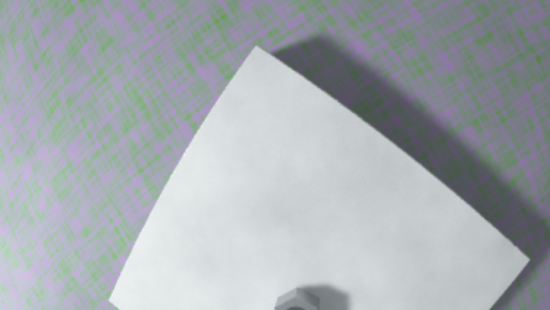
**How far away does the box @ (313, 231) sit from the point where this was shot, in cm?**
Looks like 19.4 centimeters.

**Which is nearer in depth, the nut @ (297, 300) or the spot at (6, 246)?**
The nut @ (297, 300) is closest.

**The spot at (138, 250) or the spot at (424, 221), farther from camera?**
My answer is the spot at (138, 250).

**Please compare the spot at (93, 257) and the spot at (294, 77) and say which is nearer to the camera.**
The nearer one is the spot at (294, 77).

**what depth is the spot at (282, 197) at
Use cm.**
Close to 19.6 centimeters.

